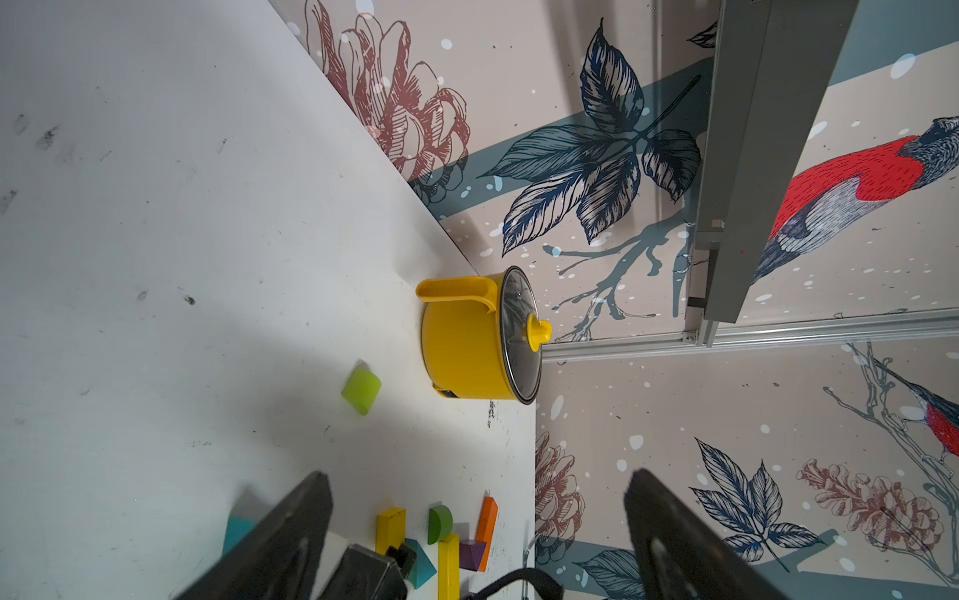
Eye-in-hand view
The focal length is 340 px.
Q: is the yellow rectangular block at (391, 521) on the left or right of the robot's hand in this shot?
A: left
Q: To get to the yellow rectangular block at (391, 521), what vertical direction in the photo does the yellow pot at (484, 330) need to move in?
A: down
Q: Would going 27 cm forward take the gripper's fingertips beyond the yellow rectangular block at (391, 521)?
A: yep
